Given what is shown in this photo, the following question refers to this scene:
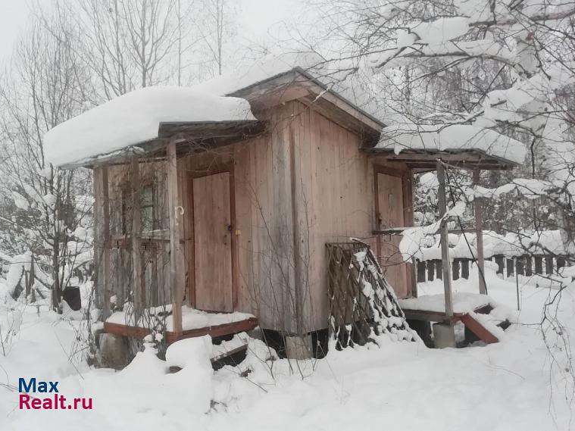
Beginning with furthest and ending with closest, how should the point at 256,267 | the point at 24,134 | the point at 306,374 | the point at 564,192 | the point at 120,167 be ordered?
1. the point at 24,134
2. the point at 120,167
3. the point at 256,267
4. the point at 306,374
5. the point at 564,192

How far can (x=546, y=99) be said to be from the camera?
153 inches

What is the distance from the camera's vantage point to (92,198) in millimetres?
8624

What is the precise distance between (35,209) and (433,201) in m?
10.6

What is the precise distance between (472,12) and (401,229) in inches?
128

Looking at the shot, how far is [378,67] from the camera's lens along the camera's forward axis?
449cm

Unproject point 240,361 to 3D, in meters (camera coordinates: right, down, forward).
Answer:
(-0.57, 1.77, 5.34)

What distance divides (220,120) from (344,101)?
1821 mm

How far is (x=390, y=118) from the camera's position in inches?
279

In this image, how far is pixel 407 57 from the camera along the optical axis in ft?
14.6

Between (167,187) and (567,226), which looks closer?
(567,226)

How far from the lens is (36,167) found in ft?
29.8

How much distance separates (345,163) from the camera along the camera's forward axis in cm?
647

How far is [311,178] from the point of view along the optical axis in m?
5.71

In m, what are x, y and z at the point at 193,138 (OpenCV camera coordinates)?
(-1.03, -0.85, 4.86)

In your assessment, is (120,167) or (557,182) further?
(120,167)

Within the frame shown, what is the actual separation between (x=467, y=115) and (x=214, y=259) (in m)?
3.76

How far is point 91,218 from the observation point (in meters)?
9.51

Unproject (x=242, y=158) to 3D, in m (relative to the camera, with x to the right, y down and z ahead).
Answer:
(-0.61, -0.77, 6.03)

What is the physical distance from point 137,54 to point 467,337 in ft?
42.9

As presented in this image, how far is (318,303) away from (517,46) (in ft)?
12.1

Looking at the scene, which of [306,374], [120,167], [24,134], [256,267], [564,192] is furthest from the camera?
[24,134]

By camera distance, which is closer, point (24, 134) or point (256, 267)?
point (256, 267)
